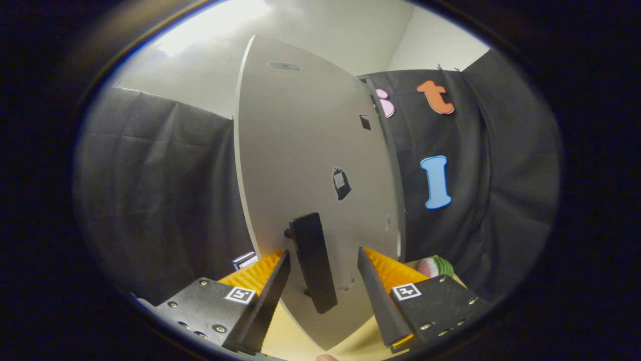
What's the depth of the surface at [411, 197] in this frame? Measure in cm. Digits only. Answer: 76
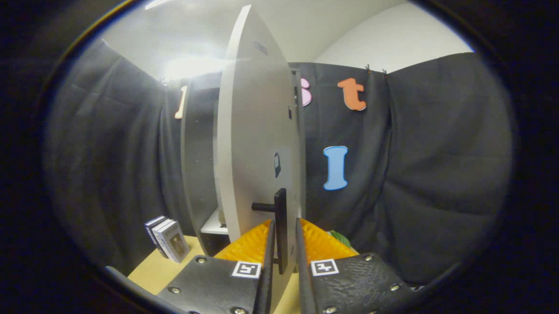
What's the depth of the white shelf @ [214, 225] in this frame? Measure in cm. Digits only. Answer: 48
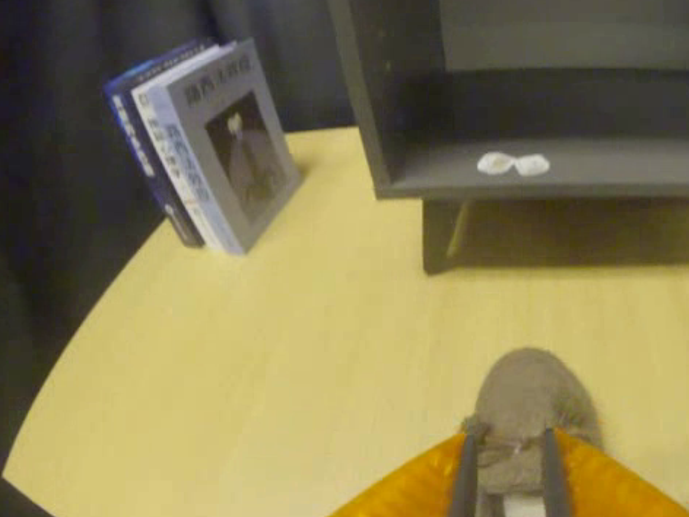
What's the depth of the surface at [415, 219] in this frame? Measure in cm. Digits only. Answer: 55
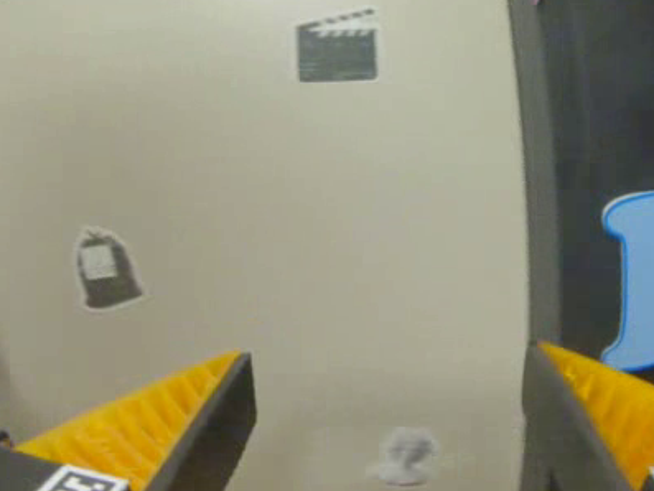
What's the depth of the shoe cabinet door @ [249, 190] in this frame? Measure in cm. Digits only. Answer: 28
